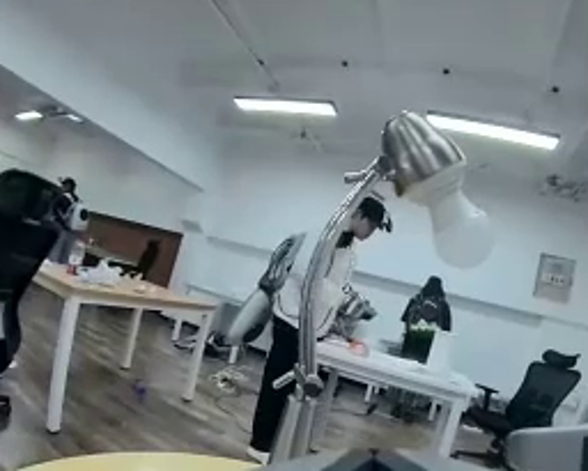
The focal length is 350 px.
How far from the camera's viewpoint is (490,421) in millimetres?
2067

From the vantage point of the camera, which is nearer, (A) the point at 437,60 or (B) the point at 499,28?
(B) the point at 499,28

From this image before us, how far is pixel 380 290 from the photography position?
4.258 metres

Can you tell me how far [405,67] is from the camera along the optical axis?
10.635 ft

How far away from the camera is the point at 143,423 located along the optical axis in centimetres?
189.7

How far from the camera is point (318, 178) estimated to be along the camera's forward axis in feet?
16.143

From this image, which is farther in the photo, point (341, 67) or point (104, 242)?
point (104, 242)

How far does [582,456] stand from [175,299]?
2364mm

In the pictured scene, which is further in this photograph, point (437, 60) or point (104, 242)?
point (104, 242)

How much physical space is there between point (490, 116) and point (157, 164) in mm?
4220

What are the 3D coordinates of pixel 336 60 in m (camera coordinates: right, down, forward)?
(0.398, -1.877, 3.552)

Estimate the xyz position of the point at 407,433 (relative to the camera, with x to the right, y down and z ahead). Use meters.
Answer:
(0.979, 1.796, 2.710)

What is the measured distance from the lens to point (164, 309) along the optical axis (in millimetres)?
2119

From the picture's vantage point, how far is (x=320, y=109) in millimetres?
3447

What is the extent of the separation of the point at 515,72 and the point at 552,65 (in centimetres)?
35.6

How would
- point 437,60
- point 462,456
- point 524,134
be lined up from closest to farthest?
1. point 462,456
2. point 524,134
3. point 437,60

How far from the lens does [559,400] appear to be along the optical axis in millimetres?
1935

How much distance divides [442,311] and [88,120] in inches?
173.72

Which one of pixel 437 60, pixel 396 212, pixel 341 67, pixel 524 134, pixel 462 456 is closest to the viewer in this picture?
pixel 462 456

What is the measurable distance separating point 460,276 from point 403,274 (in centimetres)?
71.5

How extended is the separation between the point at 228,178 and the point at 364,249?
246.1 centimetres

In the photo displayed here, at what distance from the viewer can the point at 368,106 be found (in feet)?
13.096

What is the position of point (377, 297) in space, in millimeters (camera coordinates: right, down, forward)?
(1050, 785, 4245)
